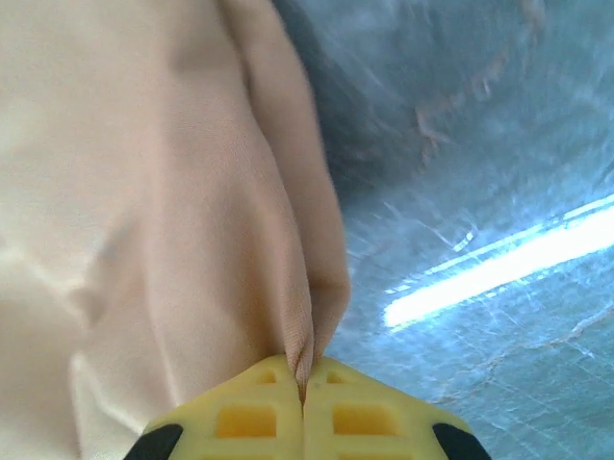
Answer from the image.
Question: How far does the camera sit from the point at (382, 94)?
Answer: 9.7 centimetres or so.

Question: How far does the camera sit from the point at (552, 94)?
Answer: 8.5 centimetres or so.

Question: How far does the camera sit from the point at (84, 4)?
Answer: 10.5 centimetres or so.

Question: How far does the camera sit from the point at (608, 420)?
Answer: 12.3 centimetres or so.

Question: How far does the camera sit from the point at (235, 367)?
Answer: 11.2 centimetres or so.

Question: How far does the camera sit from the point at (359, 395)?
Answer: 7.3 centimetres or so.

